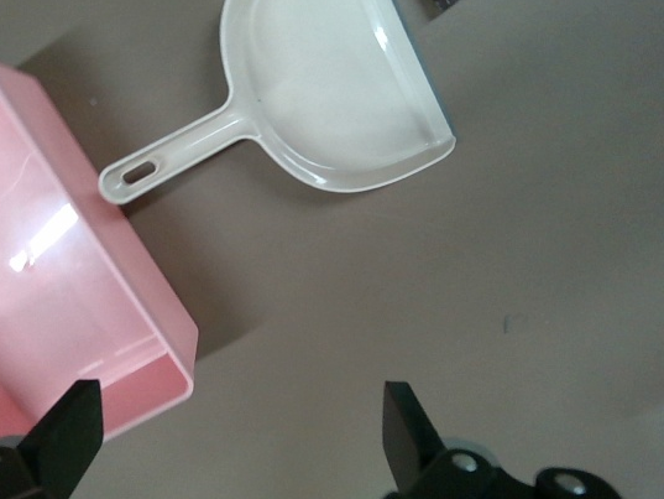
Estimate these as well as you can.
Planning a pinch grasp on the dustpan handle: how wide is it? I need it in m.
=> 0.034 metres.
how long the dustpan handle is? I need it in m.
=> 0.143 metres.
